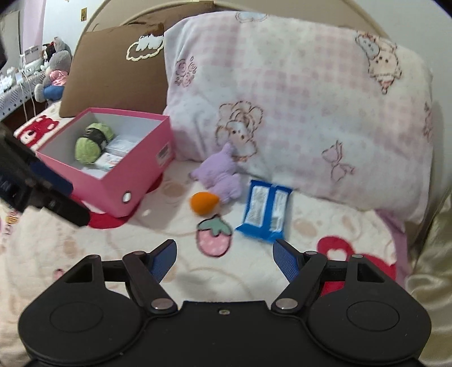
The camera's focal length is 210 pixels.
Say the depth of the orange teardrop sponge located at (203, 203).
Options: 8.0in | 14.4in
14.4in

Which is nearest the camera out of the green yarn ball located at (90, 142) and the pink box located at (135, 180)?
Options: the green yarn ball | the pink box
the pink box

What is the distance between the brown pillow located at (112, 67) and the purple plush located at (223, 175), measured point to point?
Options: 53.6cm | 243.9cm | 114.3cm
53.6cm

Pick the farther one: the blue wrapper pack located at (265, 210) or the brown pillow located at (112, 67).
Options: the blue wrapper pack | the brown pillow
the brown pillow

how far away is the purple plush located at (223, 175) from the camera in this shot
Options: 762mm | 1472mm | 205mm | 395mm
395mm

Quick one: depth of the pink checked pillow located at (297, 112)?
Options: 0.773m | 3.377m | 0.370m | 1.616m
0.370m

